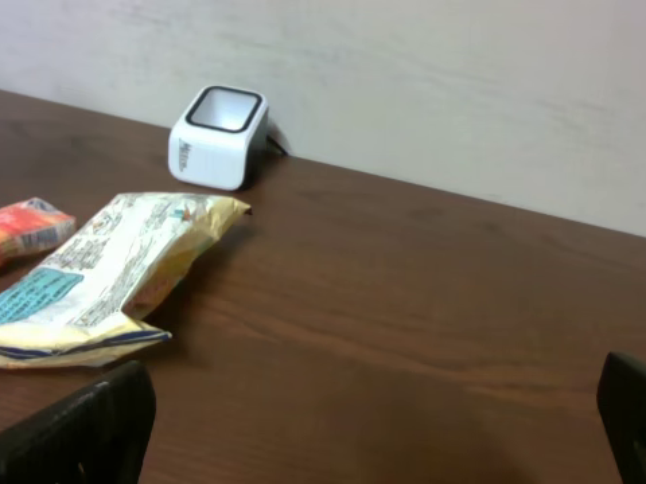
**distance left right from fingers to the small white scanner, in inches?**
Left by 6.7in.

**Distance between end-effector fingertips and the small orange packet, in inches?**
13.9in.

